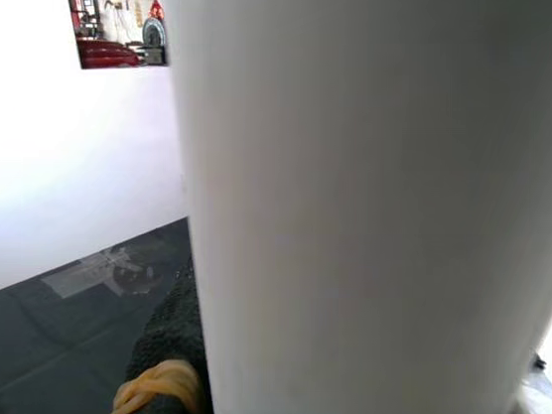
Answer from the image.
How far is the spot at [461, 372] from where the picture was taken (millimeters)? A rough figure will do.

55

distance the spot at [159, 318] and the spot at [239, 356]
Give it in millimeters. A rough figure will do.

19

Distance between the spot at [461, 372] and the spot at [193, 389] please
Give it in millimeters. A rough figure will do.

41

